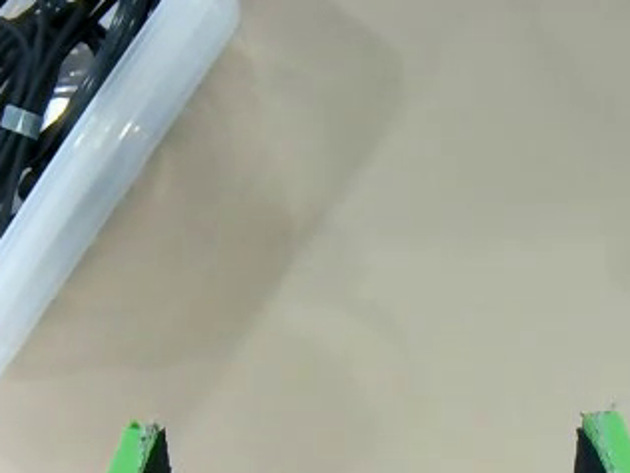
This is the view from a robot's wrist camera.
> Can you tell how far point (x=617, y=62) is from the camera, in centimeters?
roughly 38.6 centimeters
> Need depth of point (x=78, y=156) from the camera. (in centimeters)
roughly 30.8 centimeters
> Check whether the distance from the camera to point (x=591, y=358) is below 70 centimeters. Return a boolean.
true
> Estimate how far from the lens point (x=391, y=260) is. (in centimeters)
roughly 39.4 centimeters
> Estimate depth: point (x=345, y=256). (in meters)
roughly 0.397 meters
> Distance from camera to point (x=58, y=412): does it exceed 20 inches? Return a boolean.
false
